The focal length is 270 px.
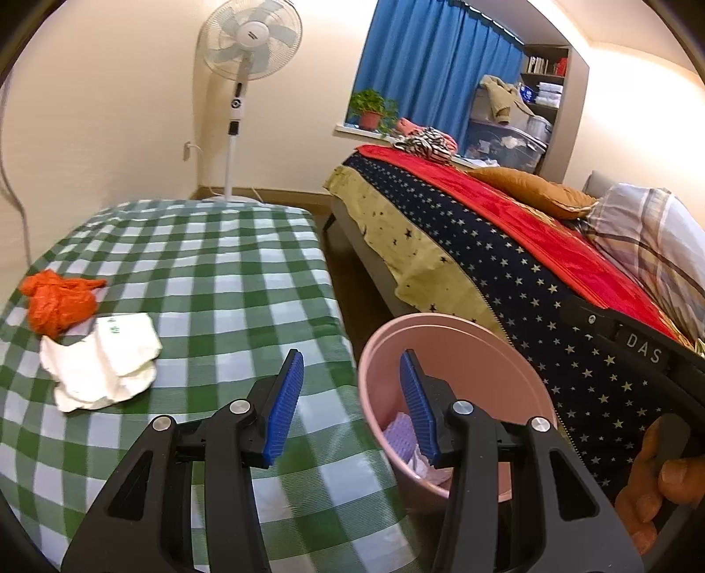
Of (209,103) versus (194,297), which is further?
(209,103)

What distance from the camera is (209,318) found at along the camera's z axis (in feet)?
0.794

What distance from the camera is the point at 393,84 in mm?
1739

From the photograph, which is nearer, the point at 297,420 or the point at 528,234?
the point at 297,420

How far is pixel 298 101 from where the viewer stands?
3.862 feet

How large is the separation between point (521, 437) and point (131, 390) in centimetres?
23.6

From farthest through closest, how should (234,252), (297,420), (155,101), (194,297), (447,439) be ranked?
(155,101) → (234,252) → (194,297) → (297,420) → (447,439)

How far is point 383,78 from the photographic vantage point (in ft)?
5.556

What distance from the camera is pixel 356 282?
40.91 inches

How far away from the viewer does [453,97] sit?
1880 millimetres

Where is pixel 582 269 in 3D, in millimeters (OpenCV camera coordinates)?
(320, -25, 278)

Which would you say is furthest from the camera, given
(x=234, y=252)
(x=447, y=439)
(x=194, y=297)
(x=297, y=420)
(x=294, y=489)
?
(x=234, y=252)

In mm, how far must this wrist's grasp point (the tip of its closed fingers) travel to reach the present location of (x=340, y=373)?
97

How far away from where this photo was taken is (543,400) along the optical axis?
25.8 cm

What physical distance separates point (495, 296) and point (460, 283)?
3.02 inches

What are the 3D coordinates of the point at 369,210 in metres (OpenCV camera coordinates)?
(0.049, -0.228, 0.780)

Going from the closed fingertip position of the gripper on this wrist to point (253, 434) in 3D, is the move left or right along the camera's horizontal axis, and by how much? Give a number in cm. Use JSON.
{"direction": "left", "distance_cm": 2.9}

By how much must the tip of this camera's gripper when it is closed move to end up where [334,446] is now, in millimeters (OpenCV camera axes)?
(-12, 75, 35)

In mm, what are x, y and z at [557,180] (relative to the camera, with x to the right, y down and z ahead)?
(1957, -1031, 1908)

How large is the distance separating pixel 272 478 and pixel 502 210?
0.504 metres

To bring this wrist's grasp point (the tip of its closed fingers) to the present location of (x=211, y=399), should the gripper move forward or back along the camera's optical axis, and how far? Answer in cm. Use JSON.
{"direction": "forward", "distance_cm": 4.6}

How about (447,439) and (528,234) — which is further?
(528,234)

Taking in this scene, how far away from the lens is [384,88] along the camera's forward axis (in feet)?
5.740

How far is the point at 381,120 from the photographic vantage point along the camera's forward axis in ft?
5.288

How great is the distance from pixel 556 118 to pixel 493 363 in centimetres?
266.6

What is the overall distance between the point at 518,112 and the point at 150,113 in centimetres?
262.6

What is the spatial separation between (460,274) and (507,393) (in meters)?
0.208
